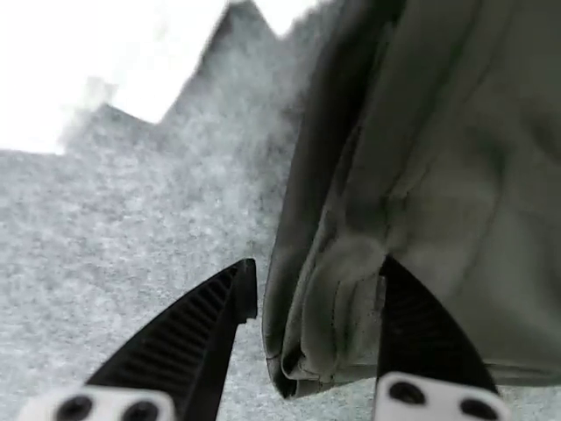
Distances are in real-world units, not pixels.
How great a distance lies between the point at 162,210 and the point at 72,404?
0.213 feet

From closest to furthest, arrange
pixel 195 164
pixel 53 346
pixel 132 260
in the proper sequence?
1. pixel 195 164
2. pixel 132 260
3. pixel 53 346

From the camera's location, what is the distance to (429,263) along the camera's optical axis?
130 mm

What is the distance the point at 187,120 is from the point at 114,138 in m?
0.021

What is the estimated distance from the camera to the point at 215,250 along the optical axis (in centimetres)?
13.9

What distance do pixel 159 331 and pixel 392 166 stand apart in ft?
0.245

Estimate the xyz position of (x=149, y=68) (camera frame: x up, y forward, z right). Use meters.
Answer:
(0.029, 0.085, -0.026)

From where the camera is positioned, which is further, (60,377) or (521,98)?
(60,377)

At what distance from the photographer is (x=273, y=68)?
0.327ft

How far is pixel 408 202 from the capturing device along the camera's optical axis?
0.390ft

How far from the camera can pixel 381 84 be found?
3.83 inches

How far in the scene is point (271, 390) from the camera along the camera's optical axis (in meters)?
0.206

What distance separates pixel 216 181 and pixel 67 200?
0.152ft

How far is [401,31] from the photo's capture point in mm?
91

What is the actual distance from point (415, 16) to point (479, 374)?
0.252 ft

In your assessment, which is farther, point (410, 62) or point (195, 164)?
point (195, 164)

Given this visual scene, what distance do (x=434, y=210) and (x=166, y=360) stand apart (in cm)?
8.6

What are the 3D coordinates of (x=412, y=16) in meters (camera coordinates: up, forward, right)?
(0.042, 0.090, 0.032)

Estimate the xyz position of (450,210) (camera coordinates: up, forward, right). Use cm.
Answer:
(-0.1, 12.1, 5.5)

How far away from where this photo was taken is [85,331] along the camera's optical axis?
166 millimetres

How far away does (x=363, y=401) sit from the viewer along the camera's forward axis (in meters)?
0.217

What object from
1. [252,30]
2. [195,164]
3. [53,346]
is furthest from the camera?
[53,346]
